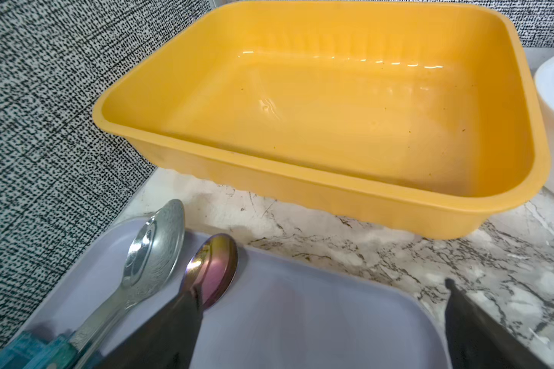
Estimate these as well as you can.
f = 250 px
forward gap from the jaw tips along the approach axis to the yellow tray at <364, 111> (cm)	20
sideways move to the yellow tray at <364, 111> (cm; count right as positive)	5
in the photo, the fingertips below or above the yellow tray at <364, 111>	below
